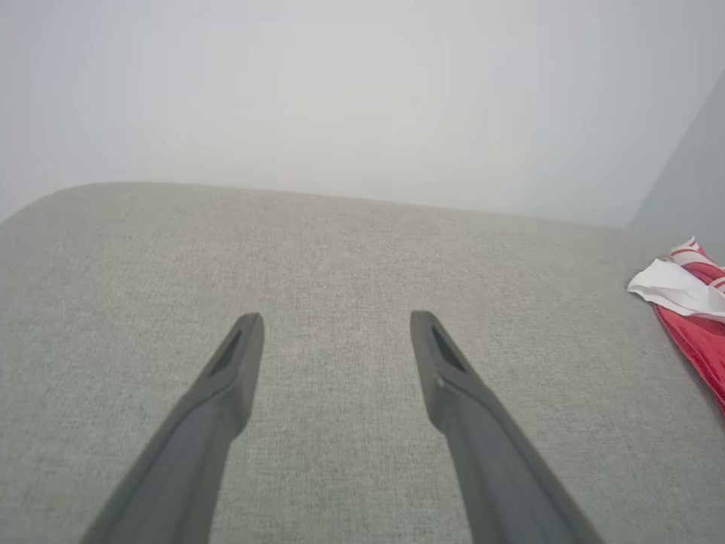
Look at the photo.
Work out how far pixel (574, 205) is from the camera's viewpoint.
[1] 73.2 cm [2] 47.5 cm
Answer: 1
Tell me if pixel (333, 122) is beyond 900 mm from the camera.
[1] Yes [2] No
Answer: 2
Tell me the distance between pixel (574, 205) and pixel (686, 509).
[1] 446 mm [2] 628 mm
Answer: 2
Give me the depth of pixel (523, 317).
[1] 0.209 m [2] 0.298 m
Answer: 2
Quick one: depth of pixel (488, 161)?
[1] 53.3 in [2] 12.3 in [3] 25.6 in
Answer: 3
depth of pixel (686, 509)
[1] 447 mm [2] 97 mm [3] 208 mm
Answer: 3
